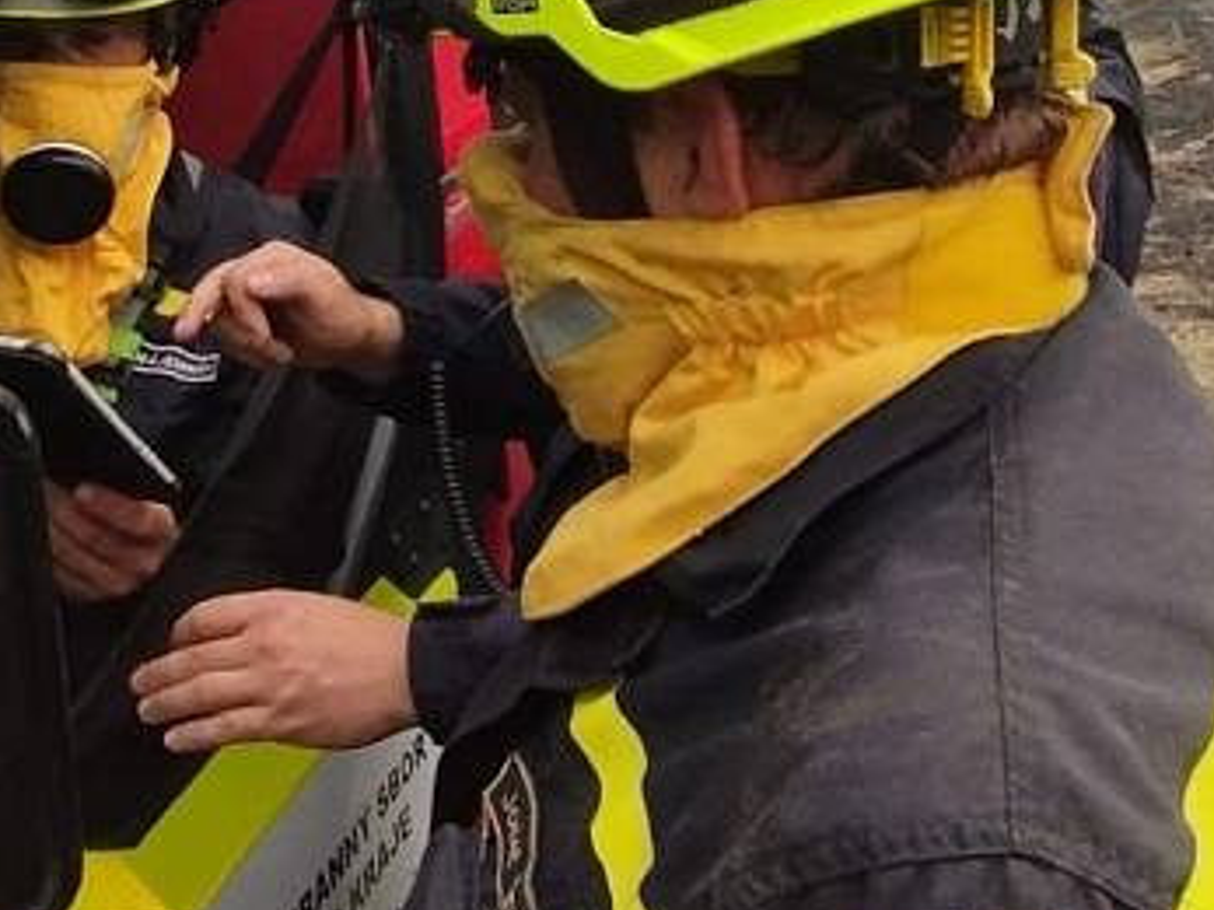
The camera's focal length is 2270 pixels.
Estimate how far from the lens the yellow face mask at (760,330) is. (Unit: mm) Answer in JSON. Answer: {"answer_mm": 981}
